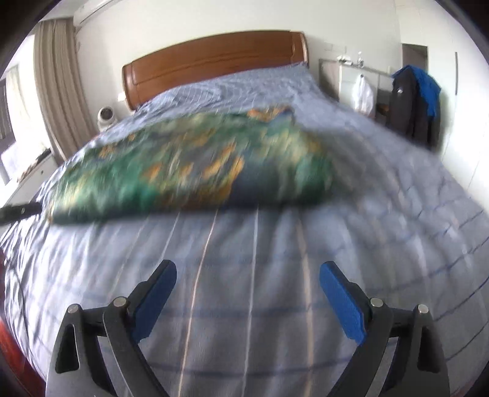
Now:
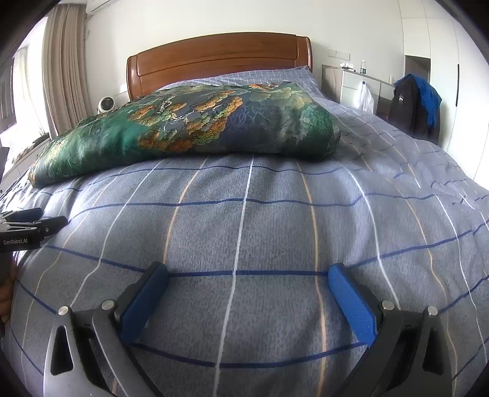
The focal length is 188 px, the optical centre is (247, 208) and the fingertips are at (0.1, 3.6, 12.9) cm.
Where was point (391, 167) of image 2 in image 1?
[380, 205]
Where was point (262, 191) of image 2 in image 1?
[266, 250]
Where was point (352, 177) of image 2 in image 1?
[341, 227]
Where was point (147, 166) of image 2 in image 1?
[167, 220]
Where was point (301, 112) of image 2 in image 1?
[297, 168]
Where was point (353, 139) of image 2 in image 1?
[348, 166]
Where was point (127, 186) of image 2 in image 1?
[156, 243]
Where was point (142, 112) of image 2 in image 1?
[154, 171]
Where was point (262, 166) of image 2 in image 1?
[265, 222]
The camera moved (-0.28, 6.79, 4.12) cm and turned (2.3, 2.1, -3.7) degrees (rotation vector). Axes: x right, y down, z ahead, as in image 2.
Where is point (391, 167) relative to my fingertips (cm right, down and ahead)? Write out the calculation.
In image 1: (380, 205)
Lens distortion: too large to triangulate
Depth ≈ 16.5 cm
Right of the camera ≈ 16.6 cm
Down from the camera ≈ -4.7 cm
Offset = (right, down, depth) - fingertips = (16.6, -4.7, 16.5) - (0.1, 3.6, 12.9) = (16.5, -8.3, 3.6) cm
If I closed now, would that point be between the fingertips? no
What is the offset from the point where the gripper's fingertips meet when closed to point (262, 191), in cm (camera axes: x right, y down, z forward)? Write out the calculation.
In image 1: (266, 250)
Lens distortion: small
Without the rotation = (266, 250) rotated by (-2.3, -2.1, 3.7) degrees = (256, 259)
Disparity in y = 259 - 191 = 68 px
Pixels from centre = 259 - 208 = 51 px
Depth = (focal length * move down - pixels from centre * move ahead) / disparity = (188 * 6.79 - 51 * 4.12) / 68 = (1276.52 - 210.12) / 68 = 1066.4 / 68 = 15.7 cm
Right of the camera = (x - centre x) * depth / focal length = (262 - 247) * 15.7 / 188 = 1.3 cm
Down from the camera = (y - centre y) * depth / focal length = (191 - 208) * 15.7 / 188 = -1.4 cm
Offset = (right, down, depth) - fingertips = (1.3, -1.4, 15.7) - (0.1, 3.6, 12.9) = (1.2, -5.0, 2.8) cm
If I closed now, would that point be between the fingertips? no
